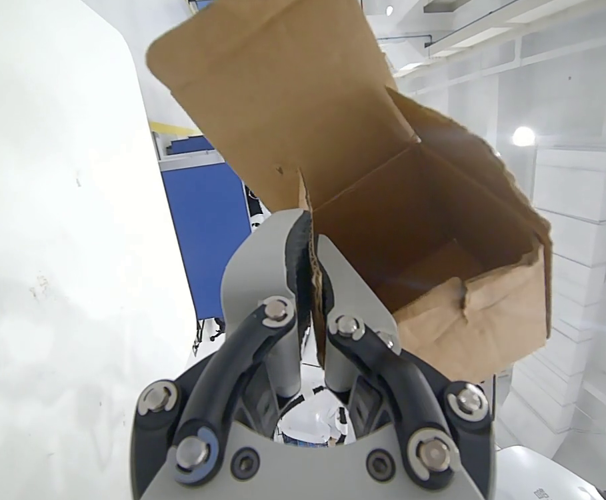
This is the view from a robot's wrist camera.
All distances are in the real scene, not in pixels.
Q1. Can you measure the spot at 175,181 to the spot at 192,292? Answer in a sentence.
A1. Between the spot at 175,181 and the spot at 192,292, the distance is 0.436 m.

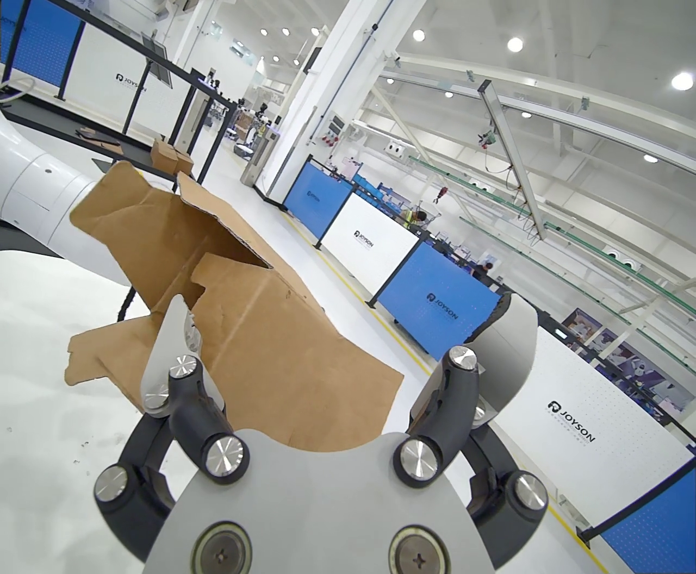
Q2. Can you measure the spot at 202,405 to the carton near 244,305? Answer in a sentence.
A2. Between the spot at 202,405 and the carton near 244,305, the distance is 0.070 m.

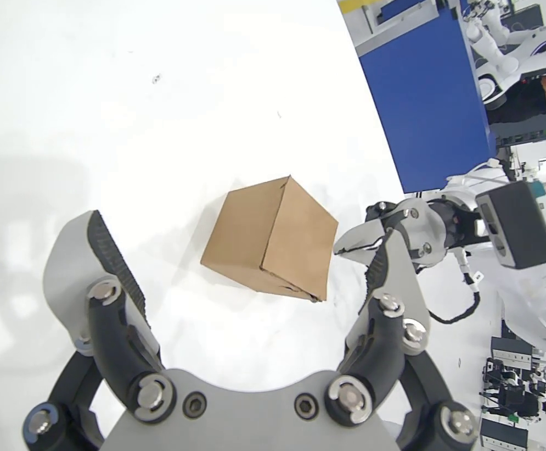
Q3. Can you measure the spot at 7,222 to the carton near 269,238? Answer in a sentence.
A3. Between the spot at 7,222 and the carton near 269,238, the distance is 0.168 m.

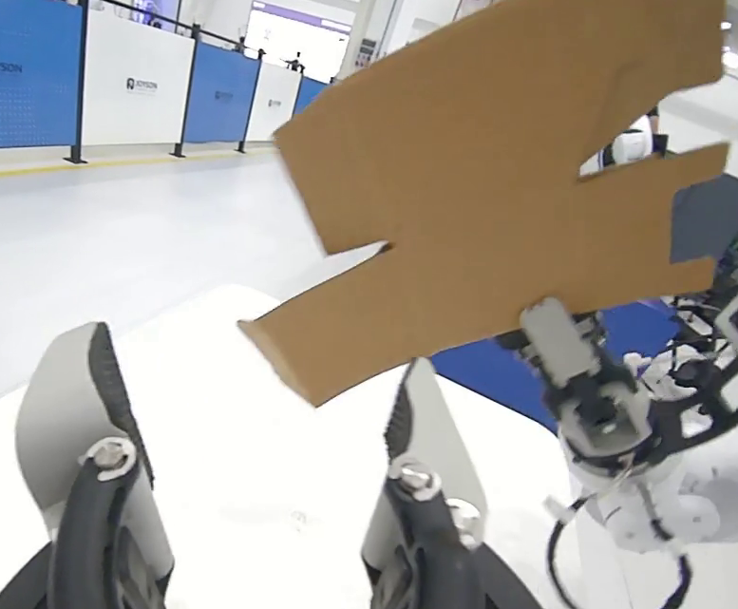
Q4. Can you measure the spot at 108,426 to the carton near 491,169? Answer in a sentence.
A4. Between the spot at 108,426 and the carton near 491,169, the distance is 0.185 m.

